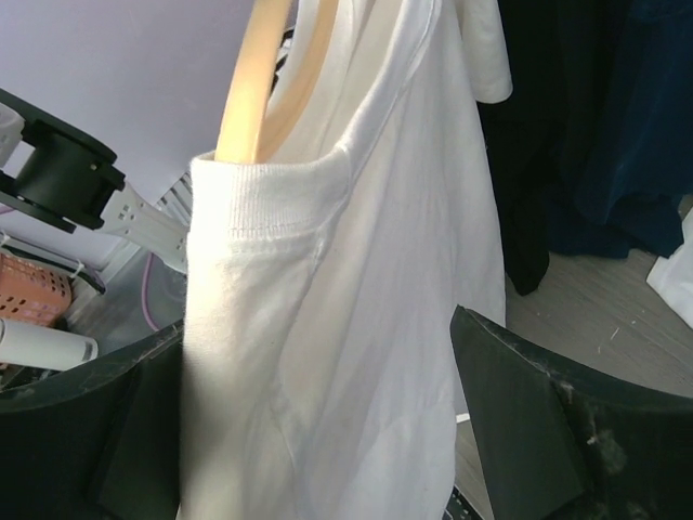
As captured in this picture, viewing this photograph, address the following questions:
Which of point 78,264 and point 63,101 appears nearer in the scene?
point 63,101

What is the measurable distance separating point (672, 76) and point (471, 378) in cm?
28.5

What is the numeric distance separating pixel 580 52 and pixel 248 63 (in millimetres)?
281

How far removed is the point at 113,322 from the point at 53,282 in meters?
0.17

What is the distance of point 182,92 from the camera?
0.81 meters

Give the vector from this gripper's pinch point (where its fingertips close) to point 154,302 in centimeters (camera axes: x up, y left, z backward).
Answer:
(-5.6, 36.1, -67.6)

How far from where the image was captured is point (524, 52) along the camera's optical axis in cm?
36.7

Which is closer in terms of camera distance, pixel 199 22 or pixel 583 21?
pixel 583 21

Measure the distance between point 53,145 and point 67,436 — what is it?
41.0cm

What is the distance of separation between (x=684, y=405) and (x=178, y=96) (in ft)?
2.94

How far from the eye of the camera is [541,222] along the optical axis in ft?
1.79

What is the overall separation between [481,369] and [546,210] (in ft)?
1.59

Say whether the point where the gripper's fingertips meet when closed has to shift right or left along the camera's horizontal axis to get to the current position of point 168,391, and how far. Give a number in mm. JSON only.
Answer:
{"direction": "left", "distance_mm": 40}

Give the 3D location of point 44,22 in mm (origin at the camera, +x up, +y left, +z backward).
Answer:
(359, 437, -622)

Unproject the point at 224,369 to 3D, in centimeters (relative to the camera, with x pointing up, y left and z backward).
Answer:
(-2.6, 2.9, -10.5)

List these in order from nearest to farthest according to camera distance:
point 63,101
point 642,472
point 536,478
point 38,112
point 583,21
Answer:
point 642,472 < point 536,478 < point 583,21 < point 38,112 < point 63,101

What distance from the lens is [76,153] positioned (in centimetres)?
39.1

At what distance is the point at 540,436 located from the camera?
8.3 centimetres

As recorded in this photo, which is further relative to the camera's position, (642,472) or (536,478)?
(536,478)

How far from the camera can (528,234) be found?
1.825ft

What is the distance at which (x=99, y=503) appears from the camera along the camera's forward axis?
0.08m

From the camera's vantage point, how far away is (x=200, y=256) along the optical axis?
10.2 cm

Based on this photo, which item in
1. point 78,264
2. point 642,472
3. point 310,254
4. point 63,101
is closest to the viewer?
point 642,472

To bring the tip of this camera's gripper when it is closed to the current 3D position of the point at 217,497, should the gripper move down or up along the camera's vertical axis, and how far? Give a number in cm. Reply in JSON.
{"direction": "down", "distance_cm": 4.0}

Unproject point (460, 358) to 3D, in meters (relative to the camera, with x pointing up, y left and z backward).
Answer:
(-0.030, -0.039, -0.139)

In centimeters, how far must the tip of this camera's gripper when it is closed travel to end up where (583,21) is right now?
27.3

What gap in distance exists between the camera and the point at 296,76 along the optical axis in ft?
0.44
